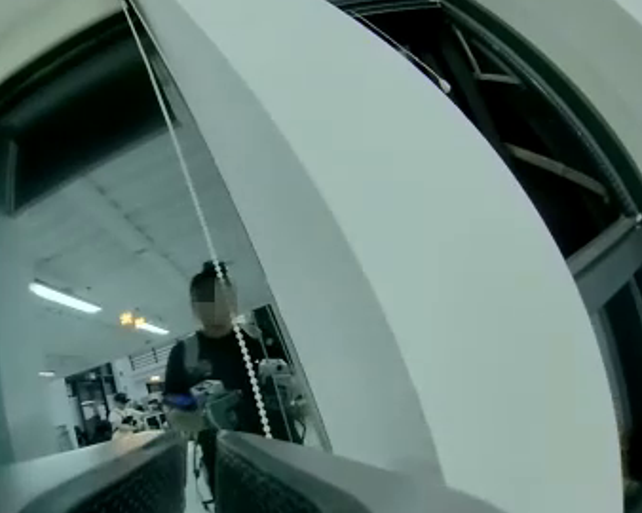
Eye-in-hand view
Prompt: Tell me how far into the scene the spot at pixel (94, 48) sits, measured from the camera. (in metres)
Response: approx. 0.72 m

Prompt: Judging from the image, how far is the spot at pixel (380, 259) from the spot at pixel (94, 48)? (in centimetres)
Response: approx. 125 cm

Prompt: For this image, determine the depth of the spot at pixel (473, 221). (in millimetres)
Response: approx. 125 mm

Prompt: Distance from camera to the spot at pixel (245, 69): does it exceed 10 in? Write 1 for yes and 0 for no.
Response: 0

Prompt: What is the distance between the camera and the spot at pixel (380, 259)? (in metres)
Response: approx. 0.12 m

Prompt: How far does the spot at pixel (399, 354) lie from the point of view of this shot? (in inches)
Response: approx. 4 in

